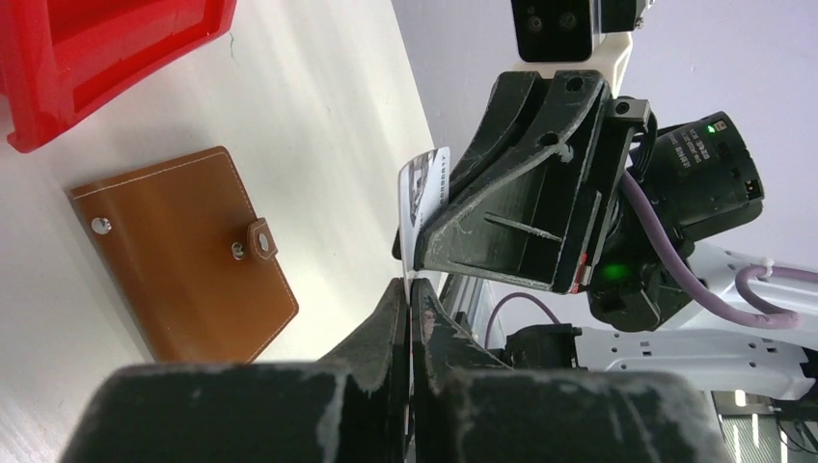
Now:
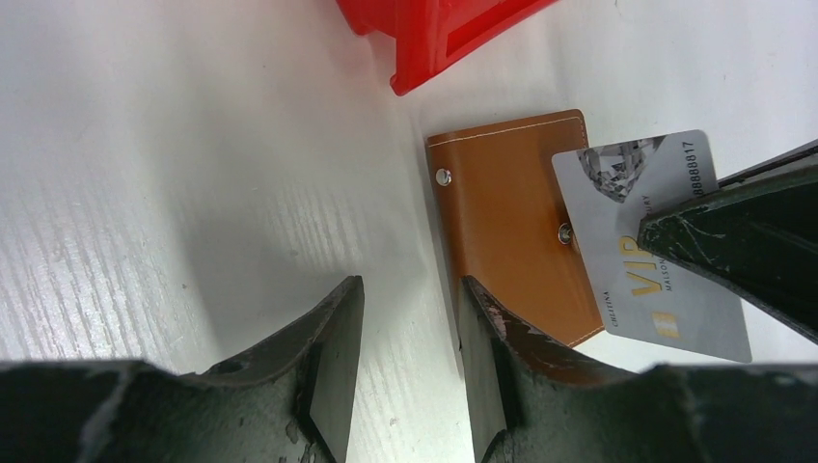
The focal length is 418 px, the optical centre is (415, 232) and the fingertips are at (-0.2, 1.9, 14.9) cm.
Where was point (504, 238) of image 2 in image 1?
[183, 268]
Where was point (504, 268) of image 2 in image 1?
[191, 295]
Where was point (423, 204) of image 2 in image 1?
[83, 257]
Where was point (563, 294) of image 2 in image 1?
[252, 301]
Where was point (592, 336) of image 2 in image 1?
[289, 321]
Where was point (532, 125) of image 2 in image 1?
[182, 165]
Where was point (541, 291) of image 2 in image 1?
[232, 305]
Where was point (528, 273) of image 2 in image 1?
[215, 293]
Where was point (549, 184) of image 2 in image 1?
[213, 213]
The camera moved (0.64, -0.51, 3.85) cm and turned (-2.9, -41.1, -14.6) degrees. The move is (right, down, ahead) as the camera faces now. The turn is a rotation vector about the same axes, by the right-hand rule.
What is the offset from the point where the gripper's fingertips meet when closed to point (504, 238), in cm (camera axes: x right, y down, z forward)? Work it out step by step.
Match in image 1: (183, 268)
Lens distortion: small
Without the rotation = (183, 268) rotated by (2.9, 41.1, 14.6) degrees = (503, 227)
Disparity in y = 227 − 238 = -11 px
Pixels from centre = 227 − 232 = -5 px
Depth = (focal length × move down − pixels from centre × move ahead) / disparity = (418 × (-0.51) − (-5) × 3.85) / (-11) = (-213.18 − (-19.25)) / (-11) = -193.93 / (-11) = 17.6 cm
Right of the camera = (x − centre x) × depth / focal length = (504 − 415) × 17.6 / 418 = 3.7 cm
Down from the camera = (y − centre y) × depth / focal length = (238 − 232) × 17.6 / 418 = 0.3 cm
From the fingertips = (right, down, depth) − fingertips = (3.7, 0.3, 17.6) − (-0.2, 1.9, 14.9) = (3.9, -1.6, 2.7) cm
Is that point where the fingertips would close? no
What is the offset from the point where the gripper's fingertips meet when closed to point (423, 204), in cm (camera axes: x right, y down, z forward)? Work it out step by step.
Match in image 1: (83, 257)
Lens distortion: small, but there's too little parallax to triangulate reliably
Depth ≈ 16.5 cm
Right of the camera = (x − centre x) × depth / focal length = (423 − 415) × 16.5 / 418 = 0.3 cm
Down from the camera = (y − centre y) × depth / focal length = (204 − 232) × 16.5 / 418 = -1.1 cm
From the fingertips = (right, down, depth) − fingertips = (0.3, -1.1, 16.5) − (-0.2, 1.9, 14.9) = (0.5, -3.0, 1.6) cm
Is that point where the fingertips would close? no
